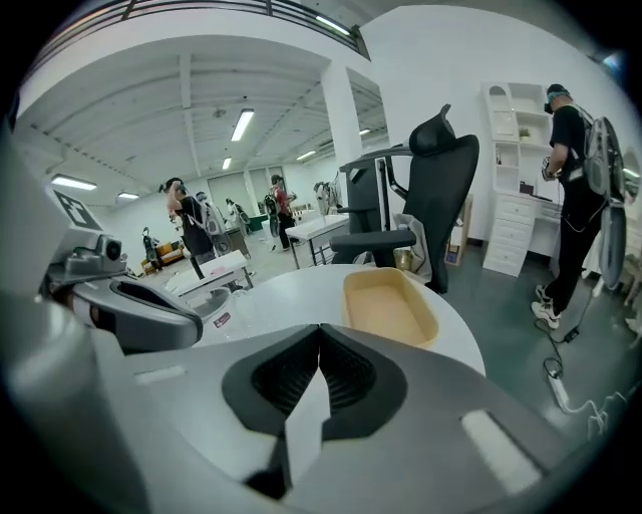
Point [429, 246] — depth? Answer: Approx. 21.5 inches
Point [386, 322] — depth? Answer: Approx. 8.8 inches
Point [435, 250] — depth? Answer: Approx. 19.8 inches
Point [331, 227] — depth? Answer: Approx. 60.5 inches
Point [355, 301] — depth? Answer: Approx. 11.0 inches
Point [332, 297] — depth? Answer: Approx. 12.6 inches
